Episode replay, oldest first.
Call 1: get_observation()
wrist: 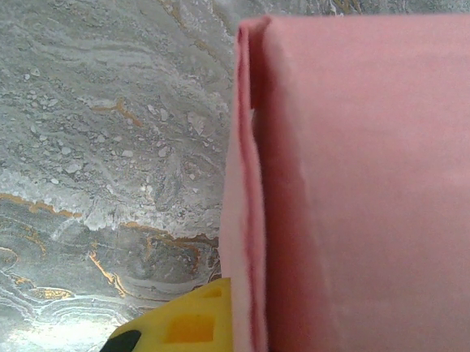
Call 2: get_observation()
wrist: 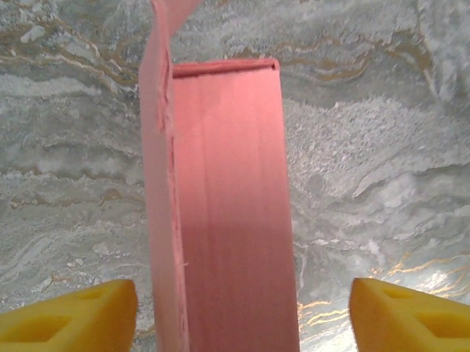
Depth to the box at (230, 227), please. 8.9 cm
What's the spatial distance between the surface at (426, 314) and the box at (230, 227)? 5.1 cm
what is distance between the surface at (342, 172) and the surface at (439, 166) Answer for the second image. 5.9 cm
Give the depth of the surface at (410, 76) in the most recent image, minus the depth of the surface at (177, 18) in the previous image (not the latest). 5.2 cm
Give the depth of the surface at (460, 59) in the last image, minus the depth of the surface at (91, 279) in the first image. 5.1 cm
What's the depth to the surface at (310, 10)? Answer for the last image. 19.8 cm
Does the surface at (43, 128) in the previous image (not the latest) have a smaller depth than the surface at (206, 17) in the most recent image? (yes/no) yes
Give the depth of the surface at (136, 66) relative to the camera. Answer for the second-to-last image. 14.0 cm
